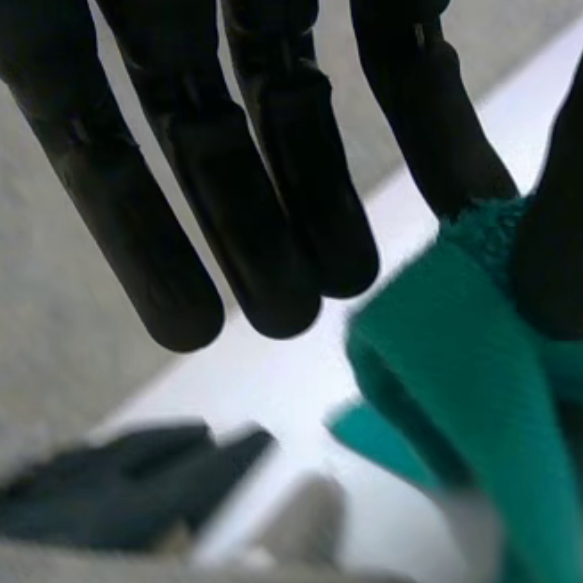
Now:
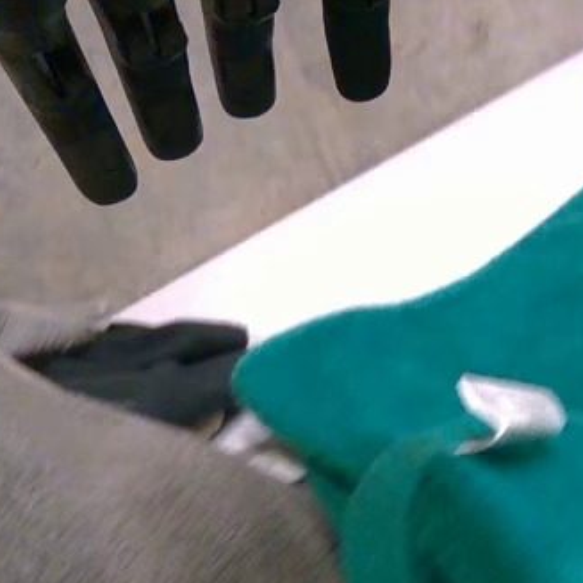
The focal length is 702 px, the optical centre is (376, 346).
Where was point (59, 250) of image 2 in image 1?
[12, 384]
